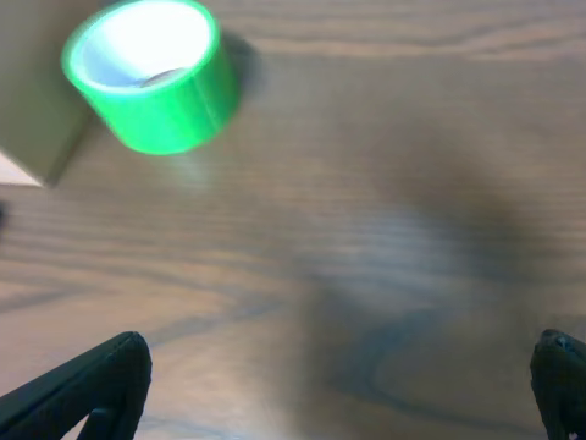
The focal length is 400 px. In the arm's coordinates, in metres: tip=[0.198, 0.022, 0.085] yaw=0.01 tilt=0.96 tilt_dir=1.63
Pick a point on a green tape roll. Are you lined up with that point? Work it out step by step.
Green tape roll: at (143, 59)
Going straight down, the gripper lands at: (350, 403)
Offset right in the image ~ -0.140 m
Offset up in the image ~ 0.212 m
Image right, in the arm's axes = (cos(yaw), sin(yaw)) = (cos(0.01), sin(0.01)) = (1.000, 0.010)
Image up, in the arm's axes = (-sin(yaw), cos(yaw)) = (-0.010, 1.000)
Move = offset right * image right + offset up * image up = -0.140 * (1.000, 0.010) + 0.212 * (-0.010, 1.000) = (-0.142, 0.211) m
Goal = tip + move = (0.198, 0.022) + (-0.142, 0.211) = (0.056, 0.233) m
Length of the move = sqrt((-0.142)**2 + 0.211**2) = 0.254 m
Lined up (within 0.02 m)? 0.254 >= 0.02, so no
